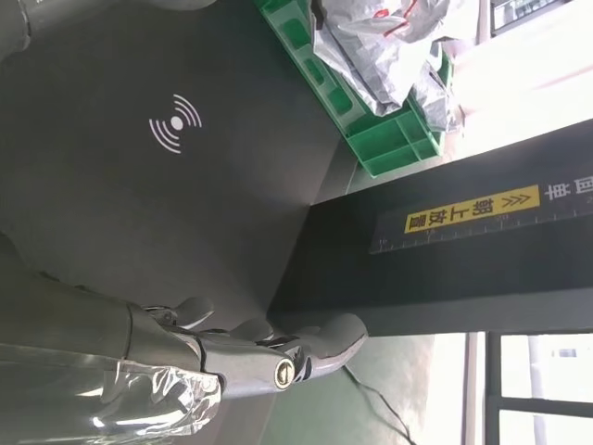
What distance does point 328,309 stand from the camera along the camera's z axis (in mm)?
299

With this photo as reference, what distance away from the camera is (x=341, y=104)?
0.535 meters

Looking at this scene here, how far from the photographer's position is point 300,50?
0.485m

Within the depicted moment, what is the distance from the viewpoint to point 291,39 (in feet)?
1.559

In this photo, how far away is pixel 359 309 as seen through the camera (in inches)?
11.17

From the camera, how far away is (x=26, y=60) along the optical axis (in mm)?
223
